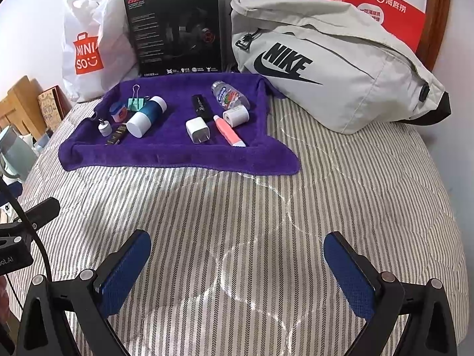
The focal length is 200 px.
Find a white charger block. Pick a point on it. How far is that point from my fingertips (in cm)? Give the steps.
Where the fingertips would meet: pixel (239, 229), depth ≈ 12.9 cm
White charger block: pixel (197, 129), depth ≈ 27.9 cm
Forward = object depth - fingertip depth = 27.9 - 12.9 = 15.0 cm
Right of the fingertips ≈ -5.8 cm
Down from the fingertips ≈ -9.8 cm
Distance = √(forward² + right² + down²) = √(15.0² + (-5.8)² + (-9.8)²) = 18.8 cm
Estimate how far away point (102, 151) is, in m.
0.261
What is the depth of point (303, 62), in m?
0.275
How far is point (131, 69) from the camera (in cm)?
41.0
